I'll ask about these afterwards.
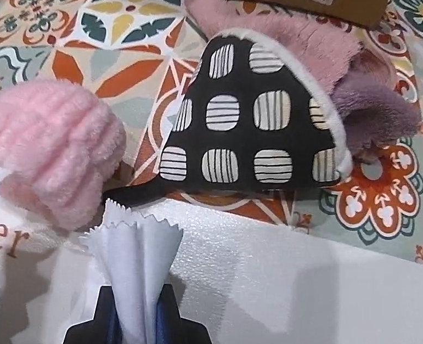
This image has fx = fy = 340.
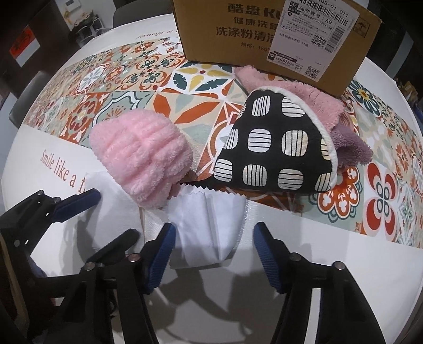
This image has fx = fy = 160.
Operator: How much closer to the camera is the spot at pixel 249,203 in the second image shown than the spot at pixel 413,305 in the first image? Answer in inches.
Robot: 1.0 inches
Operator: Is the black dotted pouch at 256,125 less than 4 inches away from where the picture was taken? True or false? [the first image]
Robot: false
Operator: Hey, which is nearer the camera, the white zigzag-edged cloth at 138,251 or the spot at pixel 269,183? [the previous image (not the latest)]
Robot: the white zigzag-edged cloth at 138,251
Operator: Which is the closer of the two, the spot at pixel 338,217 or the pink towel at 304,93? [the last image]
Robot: the pink towel at 304,93
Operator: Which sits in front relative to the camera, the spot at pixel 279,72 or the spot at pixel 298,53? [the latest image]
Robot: the spot at pixel 298,53
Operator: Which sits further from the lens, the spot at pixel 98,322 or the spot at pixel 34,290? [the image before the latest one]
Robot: the spot at pixel 34,290
